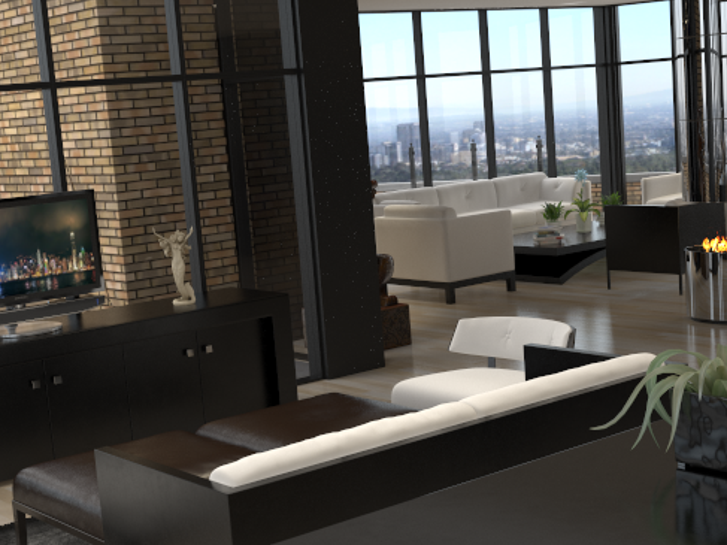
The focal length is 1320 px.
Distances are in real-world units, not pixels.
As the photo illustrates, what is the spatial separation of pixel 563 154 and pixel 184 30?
861 centimetres

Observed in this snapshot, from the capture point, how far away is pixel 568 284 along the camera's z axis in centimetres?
1217

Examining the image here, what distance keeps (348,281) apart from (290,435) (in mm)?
3441

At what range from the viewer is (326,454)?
392cm

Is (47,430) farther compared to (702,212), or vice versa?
(702,212)

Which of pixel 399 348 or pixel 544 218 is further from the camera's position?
pixel 544 218

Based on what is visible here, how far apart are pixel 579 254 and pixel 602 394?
316 inches

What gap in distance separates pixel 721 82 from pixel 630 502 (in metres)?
7.54

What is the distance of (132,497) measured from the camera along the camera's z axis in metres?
4.11

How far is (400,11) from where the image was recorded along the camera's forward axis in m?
14.1

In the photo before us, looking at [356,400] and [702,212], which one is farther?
[702,212]

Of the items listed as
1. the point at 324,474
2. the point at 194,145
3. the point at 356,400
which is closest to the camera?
the point at 324,474

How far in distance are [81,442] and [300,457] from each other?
11.1 feet

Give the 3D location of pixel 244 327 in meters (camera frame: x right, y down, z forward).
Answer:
(-0.69, 0.32, 7.57)

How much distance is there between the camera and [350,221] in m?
8.77

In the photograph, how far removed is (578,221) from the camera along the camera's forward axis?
13208 mm

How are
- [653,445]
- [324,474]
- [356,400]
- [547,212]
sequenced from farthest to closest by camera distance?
[547,212]
[356,400]
[324,474]
[653,445]

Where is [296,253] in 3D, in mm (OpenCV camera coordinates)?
(-440, -125, 8636)

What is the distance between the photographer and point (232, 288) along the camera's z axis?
26.3 feet

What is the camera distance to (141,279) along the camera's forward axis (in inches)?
312

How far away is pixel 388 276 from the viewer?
9.71 metres

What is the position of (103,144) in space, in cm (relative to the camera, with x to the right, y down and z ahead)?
(-152, -75, 773)

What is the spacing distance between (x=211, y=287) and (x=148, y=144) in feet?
3.21
